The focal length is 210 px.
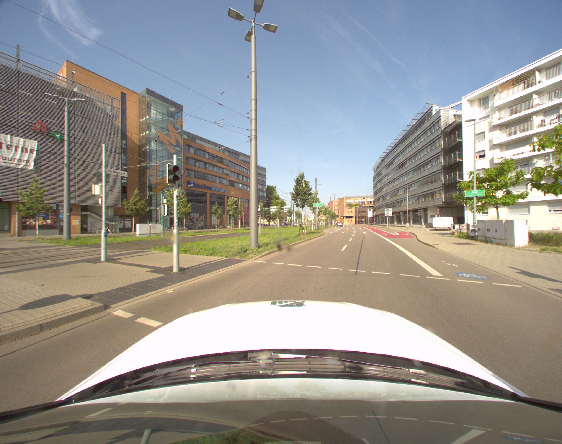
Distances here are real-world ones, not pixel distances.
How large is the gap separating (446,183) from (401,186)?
20.6 m

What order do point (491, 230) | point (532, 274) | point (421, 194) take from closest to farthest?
1. point (532, 274)
2. point (491, 230)
3. point (421, 194)

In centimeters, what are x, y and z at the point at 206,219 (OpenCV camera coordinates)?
(-2247, -26, 6012)

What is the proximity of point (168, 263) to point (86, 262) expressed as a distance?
116 inches

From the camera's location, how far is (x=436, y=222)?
32.3m

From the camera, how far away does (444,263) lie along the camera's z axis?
784 cm

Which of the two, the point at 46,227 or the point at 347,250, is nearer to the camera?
the point at 347,250

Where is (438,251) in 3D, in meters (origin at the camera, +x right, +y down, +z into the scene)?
(7.85, 1.55, 10.77)

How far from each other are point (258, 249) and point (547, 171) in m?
14.3

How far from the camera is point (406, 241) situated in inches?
646

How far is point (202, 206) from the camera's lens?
5884cm

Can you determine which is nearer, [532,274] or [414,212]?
[532,274]

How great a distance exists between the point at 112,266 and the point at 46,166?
37.7m

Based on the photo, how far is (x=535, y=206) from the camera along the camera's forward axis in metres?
27.4

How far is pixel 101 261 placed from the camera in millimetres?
7655

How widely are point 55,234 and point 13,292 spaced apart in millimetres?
39223

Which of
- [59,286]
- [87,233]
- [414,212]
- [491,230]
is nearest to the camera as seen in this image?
[59,286]

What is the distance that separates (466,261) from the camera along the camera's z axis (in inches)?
323

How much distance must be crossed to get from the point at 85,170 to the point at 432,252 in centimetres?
4983

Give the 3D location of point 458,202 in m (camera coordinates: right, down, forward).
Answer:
(15.54, -1.62, 18.86)

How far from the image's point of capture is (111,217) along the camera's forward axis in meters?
39.0

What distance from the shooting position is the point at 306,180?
796 inches

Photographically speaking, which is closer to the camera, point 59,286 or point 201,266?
point 59,286
